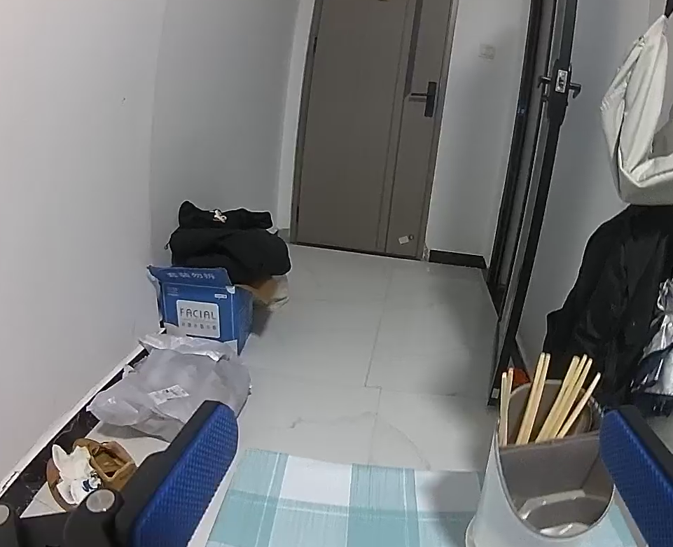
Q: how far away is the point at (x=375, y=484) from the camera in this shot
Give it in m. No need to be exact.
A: 0.4m
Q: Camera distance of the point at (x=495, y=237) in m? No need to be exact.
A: 2.3m
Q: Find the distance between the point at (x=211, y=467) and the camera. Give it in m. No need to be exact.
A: 0.1m
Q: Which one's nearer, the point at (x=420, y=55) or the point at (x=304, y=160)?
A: the point at (x=420, y=55)
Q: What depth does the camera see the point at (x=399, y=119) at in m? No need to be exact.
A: 2.4m
